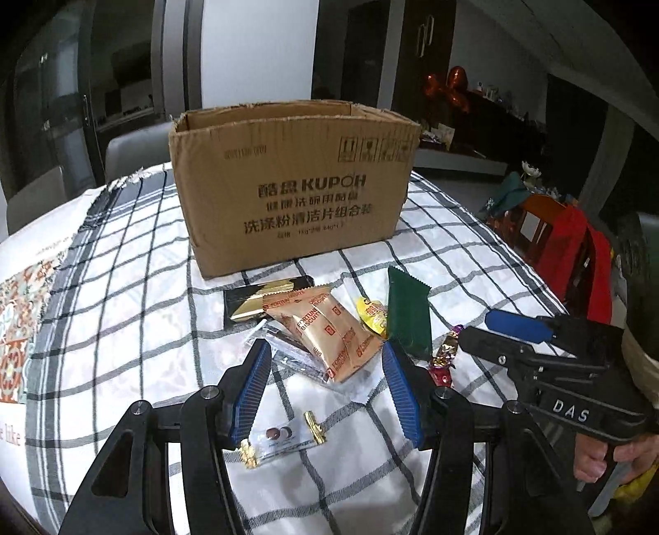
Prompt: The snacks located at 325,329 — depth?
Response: Approx. 17.0 cm

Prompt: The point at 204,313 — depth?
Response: Approx. 21.2 cm

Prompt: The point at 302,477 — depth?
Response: Approx. 12.7 cm

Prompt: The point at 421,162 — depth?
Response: Approx. 214.9 cm

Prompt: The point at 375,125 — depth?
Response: Approx. 19.1 cm

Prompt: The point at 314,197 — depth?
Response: Approx. 22.4 cm

